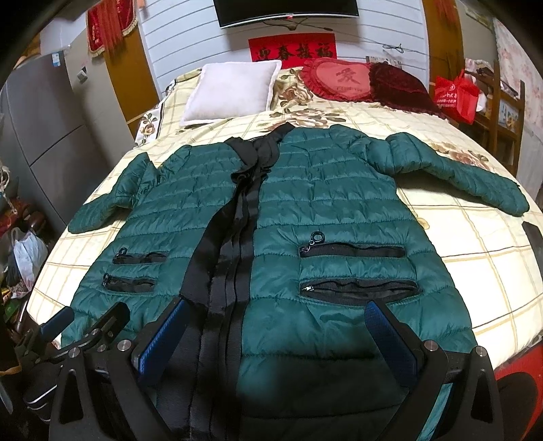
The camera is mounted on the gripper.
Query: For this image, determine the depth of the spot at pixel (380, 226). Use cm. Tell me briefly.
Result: 20.8 centimeters or so.
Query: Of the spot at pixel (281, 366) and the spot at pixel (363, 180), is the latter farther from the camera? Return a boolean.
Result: True
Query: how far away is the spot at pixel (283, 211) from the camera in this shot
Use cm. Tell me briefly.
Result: About 24.4 centimeters.
